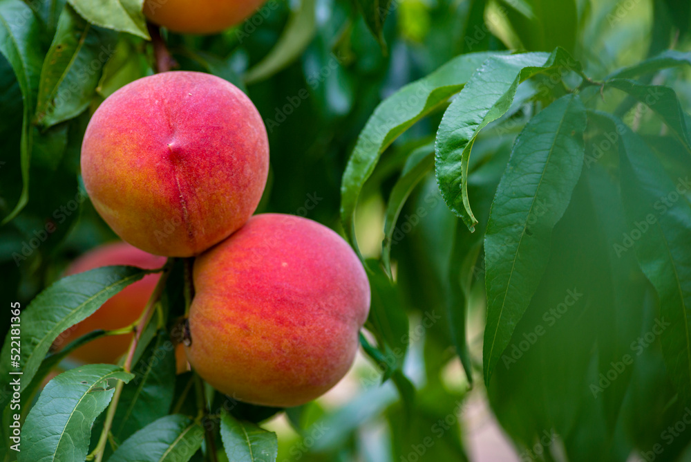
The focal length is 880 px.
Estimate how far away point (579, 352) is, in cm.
41.1
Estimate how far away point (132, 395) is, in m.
0.368
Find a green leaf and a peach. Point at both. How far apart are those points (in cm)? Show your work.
Green leaf: at (528, 217), depth ≈ 31.8 cm
Peach: at (276, 310), depth ≈ 34.2 cm
Gap in the image plane ≈ 10.0 cm
Depth gap = 34.2 − 31.8 = 2.4 cm
Total distance = √(gap in the image plane² + depth gap²) = √(10.0² + 2.4²) = 10.3 cm
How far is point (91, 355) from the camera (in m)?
0.447
